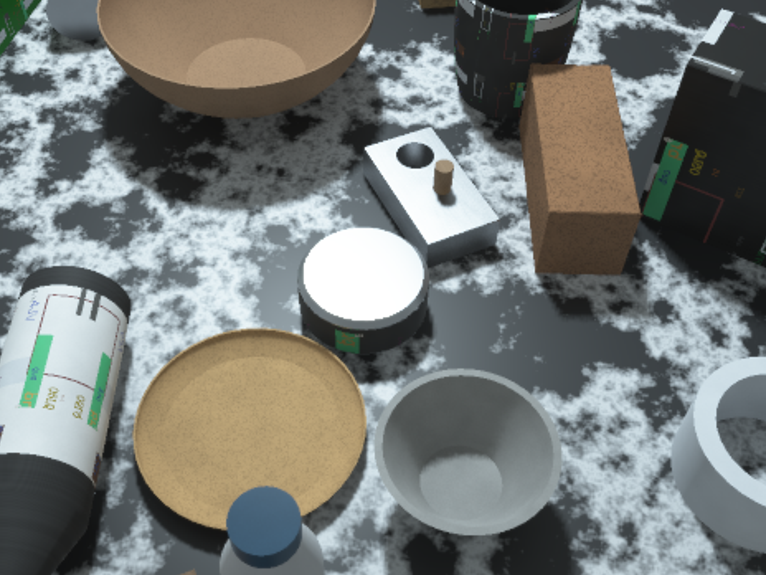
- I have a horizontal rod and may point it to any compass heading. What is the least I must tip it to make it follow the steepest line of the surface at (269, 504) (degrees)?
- 0 degrees
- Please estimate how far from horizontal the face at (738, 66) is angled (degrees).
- 0 degrees
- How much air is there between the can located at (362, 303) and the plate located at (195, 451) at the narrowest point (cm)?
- 0.7 centimeters
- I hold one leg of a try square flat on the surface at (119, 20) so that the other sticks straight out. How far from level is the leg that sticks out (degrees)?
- 28 degrees
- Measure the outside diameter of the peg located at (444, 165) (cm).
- 1.3 centimeters
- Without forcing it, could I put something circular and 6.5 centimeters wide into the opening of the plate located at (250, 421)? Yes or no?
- yes
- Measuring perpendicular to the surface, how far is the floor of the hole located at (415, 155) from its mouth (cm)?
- 2.4 centimeters
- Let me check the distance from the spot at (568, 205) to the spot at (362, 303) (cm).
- 14.7 centimeters
